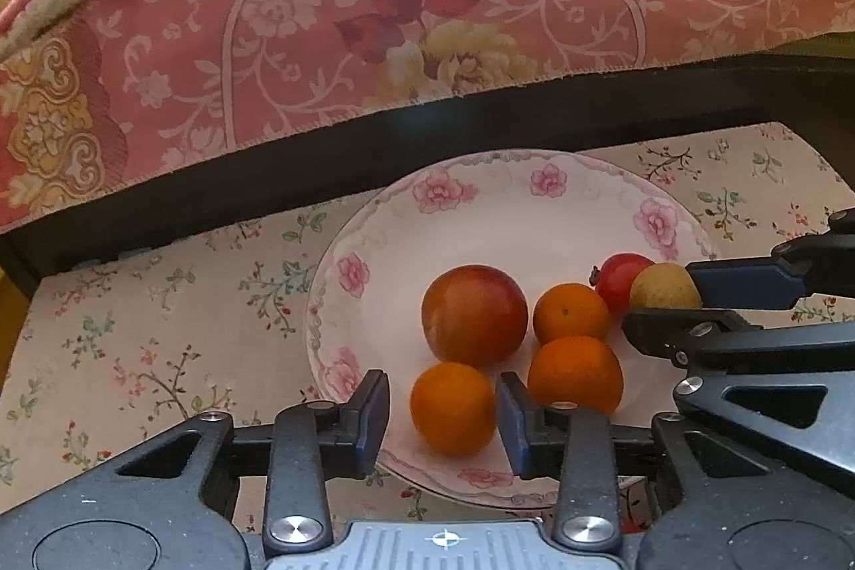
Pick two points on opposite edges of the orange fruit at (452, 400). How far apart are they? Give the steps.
Actual span ≈ 3.3 cm
Edge pixels: (452, 362), (452, 456)
Span in pixels = 456 - 362 = 94 px
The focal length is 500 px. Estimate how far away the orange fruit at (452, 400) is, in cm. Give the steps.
Depth = focal length · actual span / span in pixels = 500 · 3.3 / 94 = 17.6 cm
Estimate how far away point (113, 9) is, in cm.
21.2
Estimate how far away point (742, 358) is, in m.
0.11
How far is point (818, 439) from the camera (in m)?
0.07
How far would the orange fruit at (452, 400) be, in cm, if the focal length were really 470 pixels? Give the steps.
Depth = focal length · actual span / span in pixels = 470 · 3.3 / 94 = 16.5 cm
